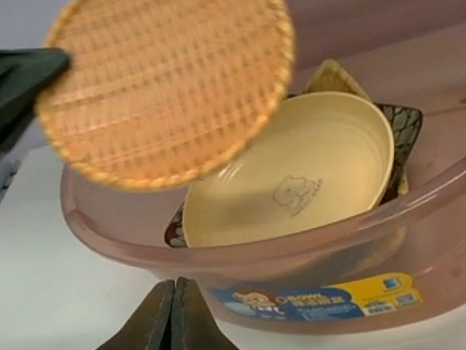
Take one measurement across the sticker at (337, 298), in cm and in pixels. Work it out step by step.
True size ≈ 13.6 cm
Edge pixels: (228, 308), (417, 292)
Size in the image = sqrt((417 - 228)^2 + (308 - 292)^2) = 190 px
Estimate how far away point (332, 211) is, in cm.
46.8
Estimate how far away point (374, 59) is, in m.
0.608
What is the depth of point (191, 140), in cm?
35.9
